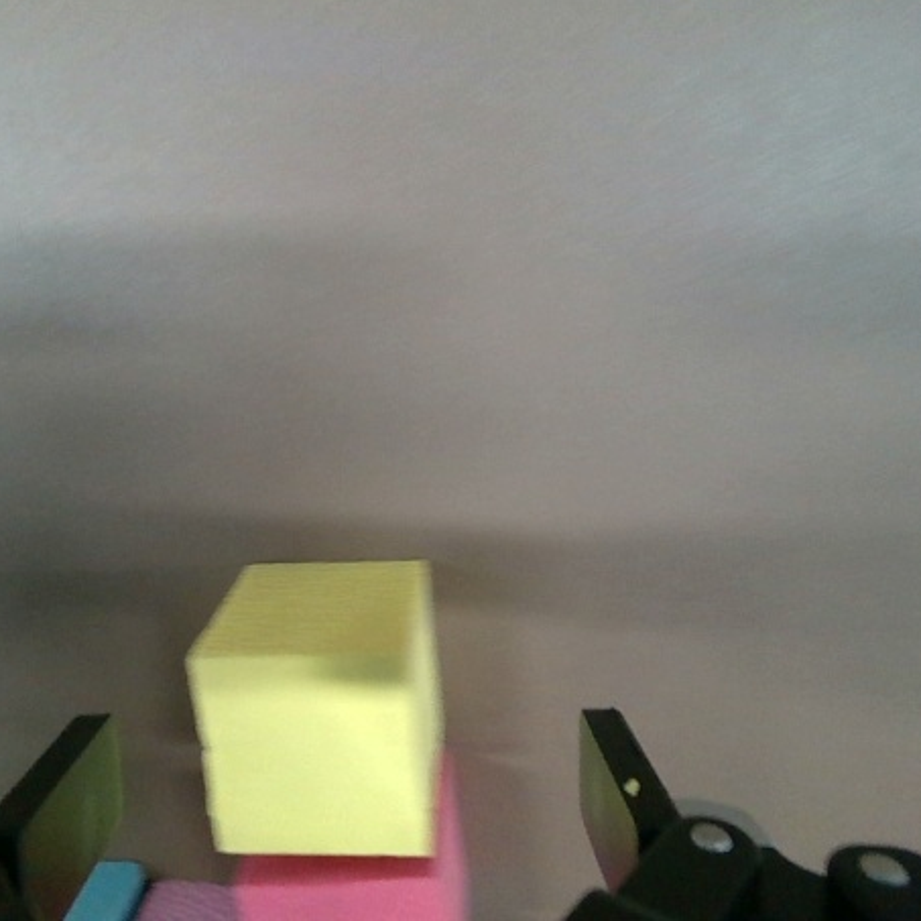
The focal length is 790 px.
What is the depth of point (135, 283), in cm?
24.2
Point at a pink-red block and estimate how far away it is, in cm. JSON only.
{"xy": [360, 885], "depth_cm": 22.3}
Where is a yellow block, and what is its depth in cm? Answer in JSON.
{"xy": [322, 704], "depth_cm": 20.5}
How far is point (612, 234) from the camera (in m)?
0.23
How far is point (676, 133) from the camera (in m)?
0.22
